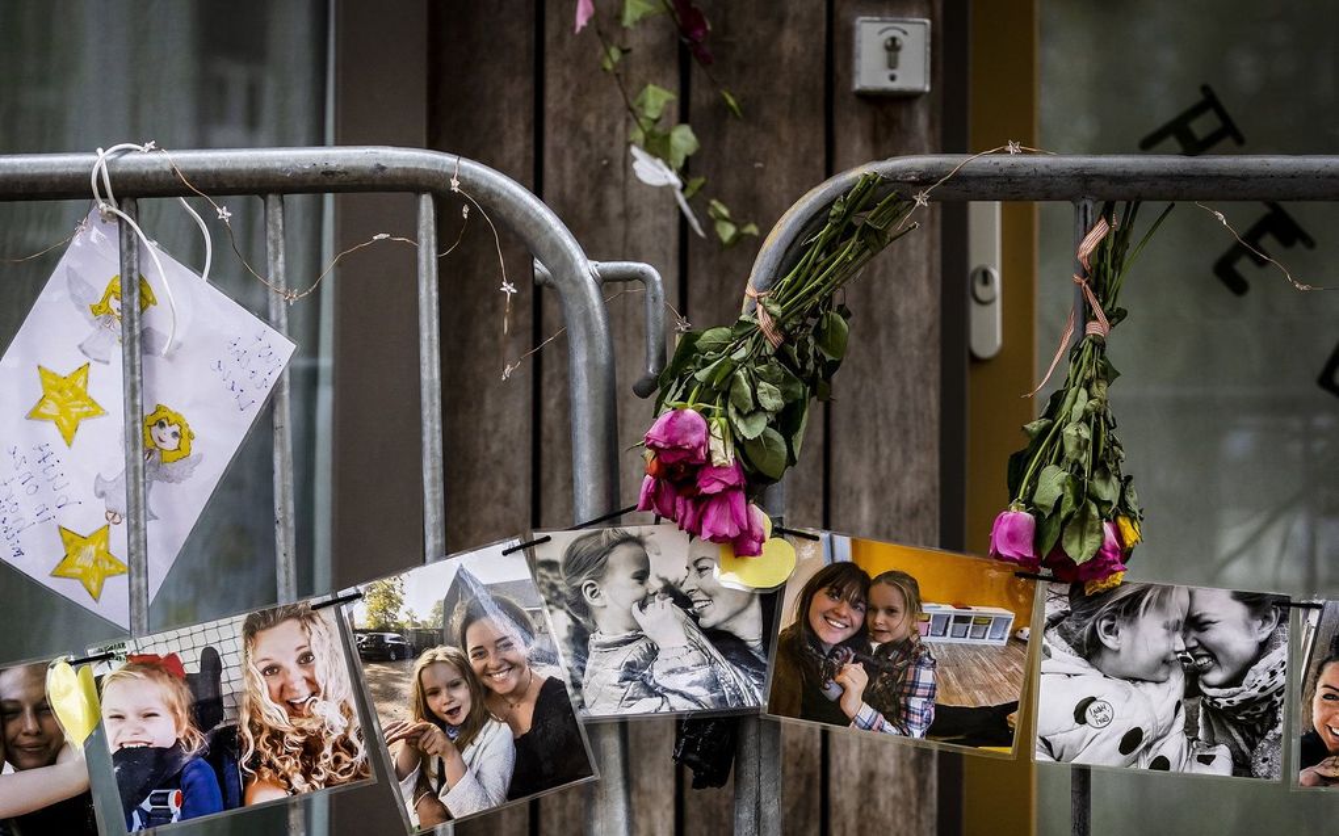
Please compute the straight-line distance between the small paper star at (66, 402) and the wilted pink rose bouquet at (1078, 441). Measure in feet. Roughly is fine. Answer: ~3 feet
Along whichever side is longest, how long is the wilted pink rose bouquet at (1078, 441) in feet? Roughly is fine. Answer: ~1 foot
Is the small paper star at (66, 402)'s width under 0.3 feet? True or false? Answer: true
